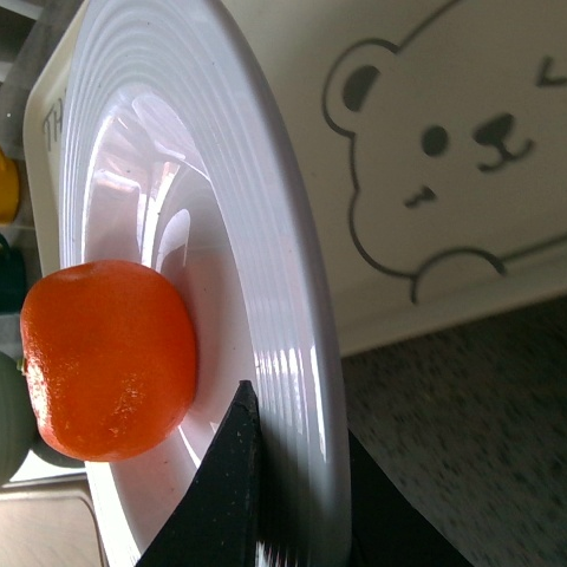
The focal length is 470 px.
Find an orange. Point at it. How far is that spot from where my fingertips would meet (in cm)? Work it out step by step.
Where the fingertips would meet: at (278, 394), depth ~ 10.0 cm
Orange: at (105, 325), depth ~ 14.8 cm
Forward = object depth - fingertip depth = 14.8 - 10.0 = 4.8 cm
Right of the fingertips ~ -5.1 cm
Down from the fingertips ~ -1.1 cm
Straight-line distance = sqrt(forward**2 + right**2 + down**2) = sqrt(4.8**2 + (-5.1)**2 + (-1.1)**2) = 7.1 cm
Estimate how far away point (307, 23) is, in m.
0.191
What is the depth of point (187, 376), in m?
0.159
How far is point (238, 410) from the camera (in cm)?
8.7
